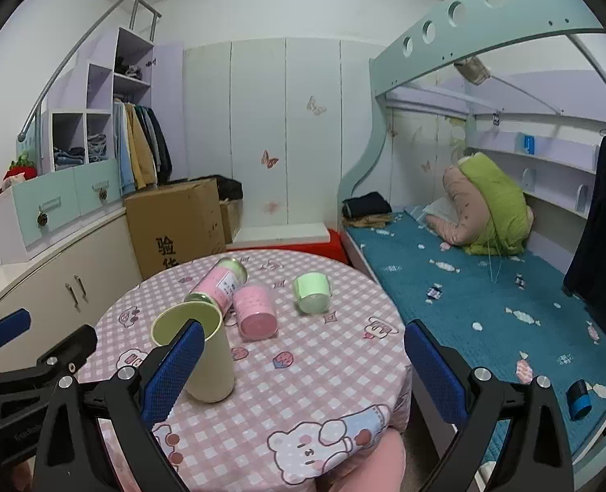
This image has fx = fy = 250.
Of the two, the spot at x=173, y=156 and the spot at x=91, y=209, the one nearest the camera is the spot at x=91, y=209.
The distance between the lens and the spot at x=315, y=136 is 5.5 feet.
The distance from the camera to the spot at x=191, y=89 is 4.7 feet.
